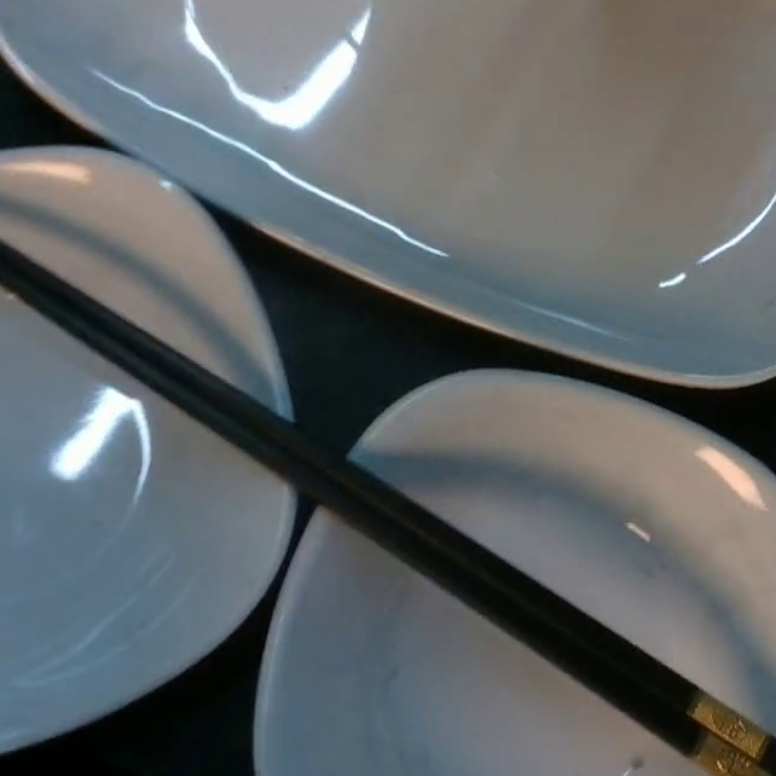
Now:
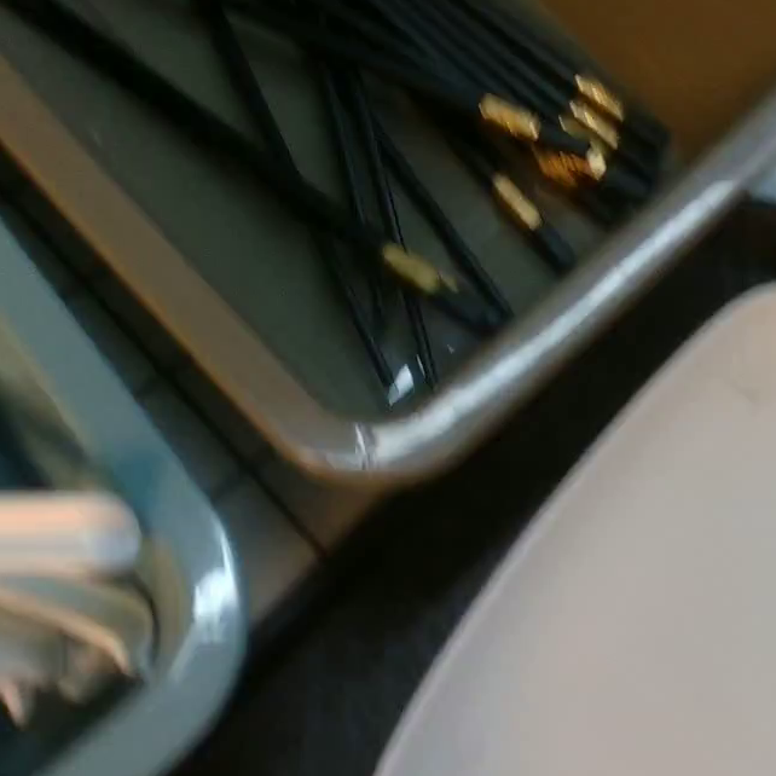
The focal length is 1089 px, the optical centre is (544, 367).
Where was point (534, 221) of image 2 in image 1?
out of view
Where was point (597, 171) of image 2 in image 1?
out of view
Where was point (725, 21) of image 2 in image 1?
out of view
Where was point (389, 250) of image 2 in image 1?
out of view
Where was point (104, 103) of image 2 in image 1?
out of view
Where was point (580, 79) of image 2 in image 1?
out of view
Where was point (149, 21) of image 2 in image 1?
out of view
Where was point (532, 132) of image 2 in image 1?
out of view
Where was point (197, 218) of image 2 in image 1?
out of view
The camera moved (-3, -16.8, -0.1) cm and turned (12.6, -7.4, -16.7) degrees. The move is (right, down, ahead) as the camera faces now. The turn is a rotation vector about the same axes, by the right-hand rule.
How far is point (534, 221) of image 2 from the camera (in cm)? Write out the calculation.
Match in image 1: out of view, so can't triangulate
Estimated depth: about 37.6 cm
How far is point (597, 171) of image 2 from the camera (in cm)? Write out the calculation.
Match in image 1: out of view, so can't triangulate
Estimated depth: about 38.0 cm
